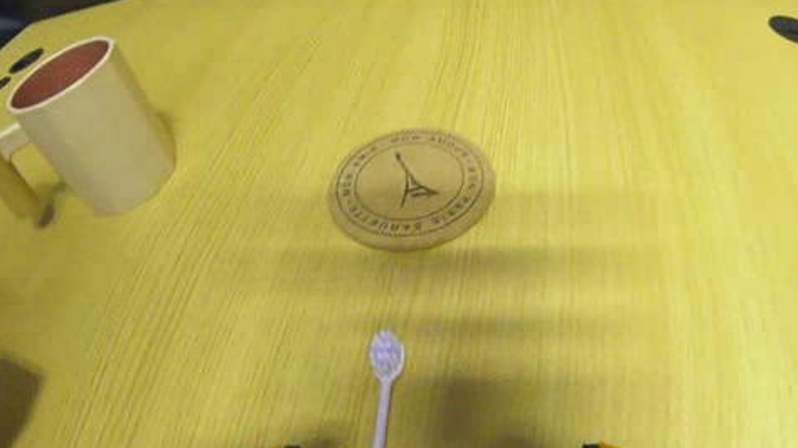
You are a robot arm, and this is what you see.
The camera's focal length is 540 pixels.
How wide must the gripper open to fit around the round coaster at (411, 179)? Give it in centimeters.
Looks like 9.2 cm.
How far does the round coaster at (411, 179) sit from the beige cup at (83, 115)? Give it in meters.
Roughly 0.196 m in a straight line.
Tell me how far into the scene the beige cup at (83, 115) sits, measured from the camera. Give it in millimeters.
It's 260 mm away.
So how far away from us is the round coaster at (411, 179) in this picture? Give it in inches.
Somewhere near 12.0 in.
